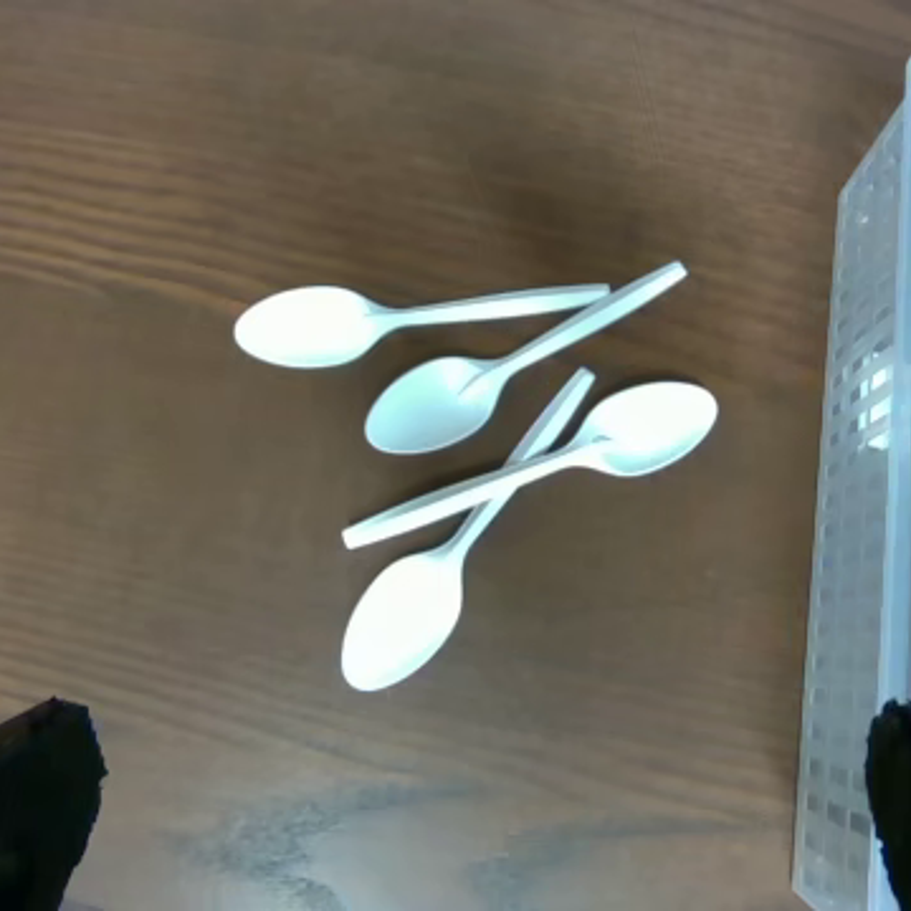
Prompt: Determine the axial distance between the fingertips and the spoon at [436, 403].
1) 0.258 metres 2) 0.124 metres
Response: 1

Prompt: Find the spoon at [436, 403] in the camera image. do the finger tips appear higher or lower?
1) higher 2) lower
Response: 2

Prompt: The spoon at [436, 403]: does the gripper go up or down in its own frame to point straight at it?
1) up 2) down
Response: 2

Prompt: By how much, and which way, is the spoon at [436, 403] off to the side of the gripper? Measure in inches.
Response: left by 0.6 inches

